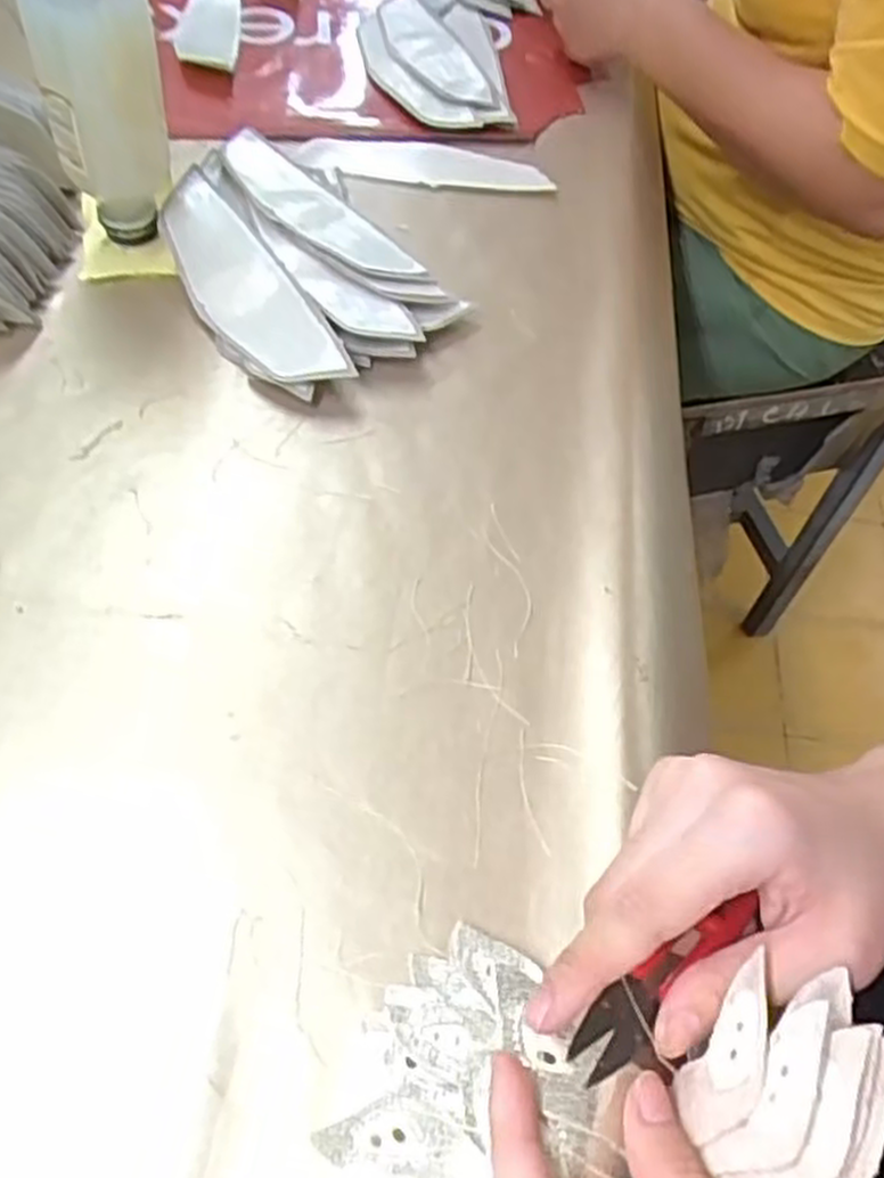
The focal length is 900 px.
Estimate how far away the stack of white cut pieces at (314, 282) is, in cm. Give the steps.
Edges: (190, 167), (412, 356)
True size ~ 17.1 cm
Size in pixels = sqrt((412 - 190)**2 + (356 - 167)**2) = 292 px
Distance from the camera = focal length * true size / size in pixels = 900 * 17.1 / 292 = 52.7 cm
